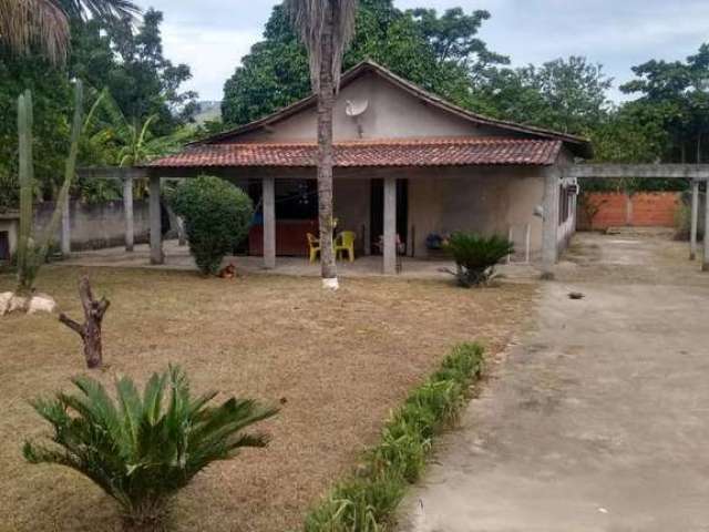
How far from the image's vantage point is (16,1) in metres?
12.0

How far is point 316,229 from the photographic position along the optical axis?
20.6m

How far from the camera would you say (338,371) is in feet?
26.2

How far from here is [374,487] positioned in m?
4.44

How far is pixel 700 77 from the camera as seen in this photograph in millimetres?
37469

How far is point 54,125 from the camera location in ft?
52.7

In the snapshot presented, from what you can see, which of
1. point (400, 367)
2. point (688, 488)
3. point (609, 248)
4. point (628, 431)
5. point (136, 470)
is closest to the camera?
point (136, 470)

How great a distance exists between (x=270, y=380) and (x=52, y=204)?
1604 cm

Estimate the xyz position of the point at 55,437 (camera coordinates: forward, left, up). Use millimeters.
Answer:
(4023, 1635, -937)

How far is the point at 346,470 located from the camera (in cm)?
527

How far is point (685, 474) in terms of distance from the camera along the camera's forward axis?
5203 mm

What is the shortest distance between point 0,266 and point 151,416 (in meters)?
14.5

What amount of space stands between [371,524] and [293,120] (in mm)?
17492

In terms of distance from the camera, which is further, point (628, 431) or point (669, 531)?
point (628, 431)

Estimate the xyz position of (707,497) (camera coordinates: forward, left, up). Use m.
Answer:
(4.82, -2.31, -1.51)

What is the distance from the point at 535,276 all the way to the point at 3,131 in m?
11.7

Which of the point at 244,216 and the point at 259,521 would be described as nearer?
the point at 259,521

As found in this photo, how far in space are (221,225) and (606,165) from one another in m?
8.41

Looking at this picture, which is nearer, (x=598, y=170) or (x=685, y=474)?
(x=685, y=474)

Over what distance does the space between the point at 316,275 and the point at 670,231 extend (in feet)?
69.1

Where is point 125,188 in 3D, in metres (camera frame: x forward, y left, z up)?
(21.94, 6.83, 2.30)

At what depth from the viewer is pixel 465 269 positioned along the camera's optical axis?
15.2m

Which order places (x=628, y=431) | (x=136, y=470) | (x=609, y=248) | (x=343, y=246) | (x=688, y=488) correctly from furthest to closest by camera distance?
(x=609, y=248), (x=343, y=246), (x=628, y=431), (x=688, y=488), (x=136, y=470)
